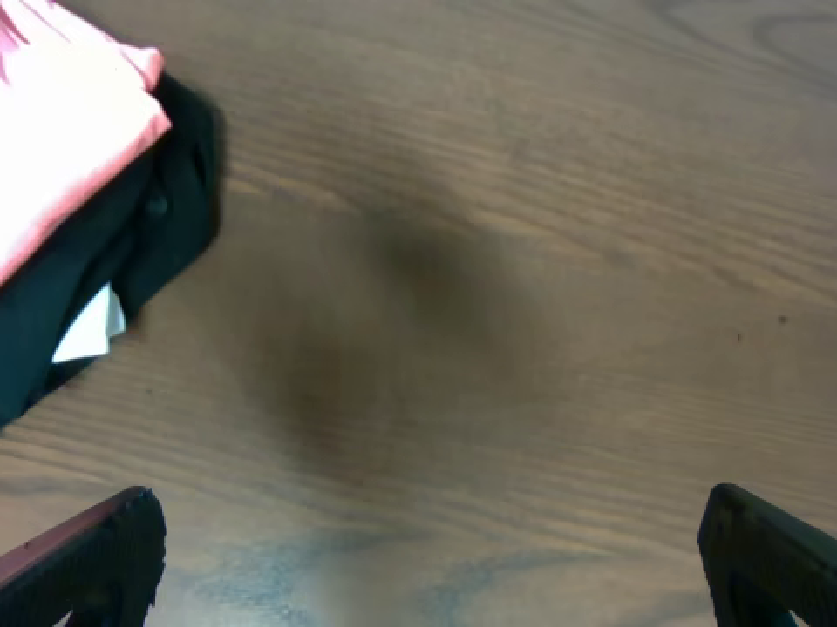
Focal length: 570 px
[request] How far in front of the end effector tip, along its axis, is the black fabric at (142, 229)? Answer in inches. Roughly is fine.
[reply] 8 in
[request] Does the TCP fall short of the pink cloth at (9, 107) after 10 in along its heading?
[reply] No
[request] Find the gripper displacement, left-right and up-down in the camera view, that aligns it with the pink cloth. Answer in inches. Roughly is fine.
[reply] Left 6 in, up 2 in
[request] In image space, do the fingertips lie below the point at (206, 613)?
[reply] No
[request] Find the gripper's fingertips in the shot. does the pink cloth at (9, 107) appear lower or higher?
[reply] Higher
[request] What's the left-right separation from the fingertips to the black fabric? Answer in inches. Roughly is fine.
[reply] Left 6 in
